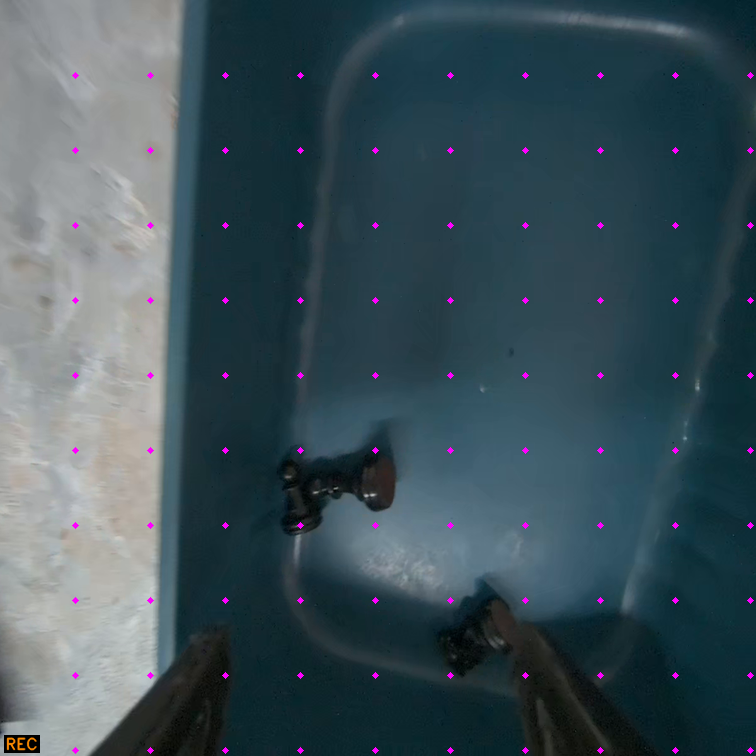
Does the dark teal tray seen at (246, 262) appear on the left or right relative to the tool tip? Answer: Left.
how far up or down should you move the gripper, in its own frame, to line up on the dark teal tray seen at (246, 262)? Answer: Up by 6.9 cm.
